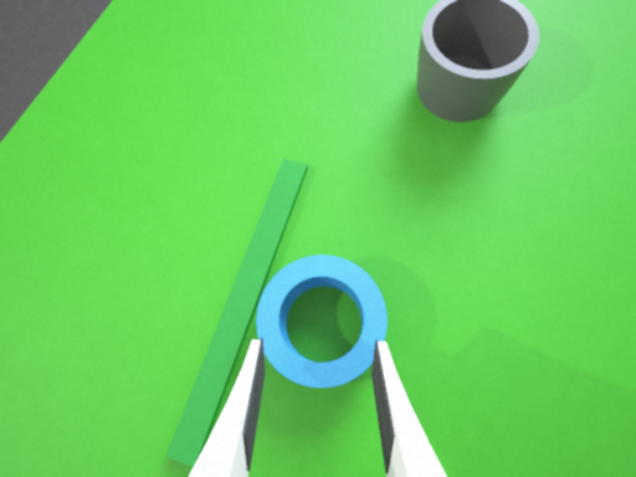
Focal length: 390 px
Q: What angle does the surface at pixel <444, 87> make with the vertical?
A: Approx. 4°.
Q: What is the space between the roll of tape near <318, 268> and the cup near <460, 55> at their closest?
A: Approx. 8.6 centimetres.
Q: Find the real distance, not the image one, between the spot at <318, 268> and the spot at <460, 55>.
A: Approx. 13.4 centimetres.
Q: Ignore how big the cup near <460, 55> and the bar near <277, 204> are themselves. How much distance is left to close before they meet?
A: Approx. 6.5 centimetres.
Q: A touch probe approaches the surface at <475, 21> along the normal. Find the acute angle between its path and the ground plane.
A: Approx. 4°.
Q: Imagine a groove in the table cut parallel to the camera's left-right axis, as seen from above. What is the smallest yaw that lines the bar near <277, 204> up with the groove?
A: Approx. 72°.
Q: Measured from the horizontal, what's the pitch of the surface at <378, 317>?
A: Approx. 0°.
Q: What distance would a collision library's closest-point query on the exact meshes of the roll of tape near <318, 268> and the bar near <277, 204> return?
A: Approx. 0.5 centimetres.
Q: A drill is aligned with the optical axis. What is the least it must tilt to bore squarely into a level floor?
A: Approx. 19°.
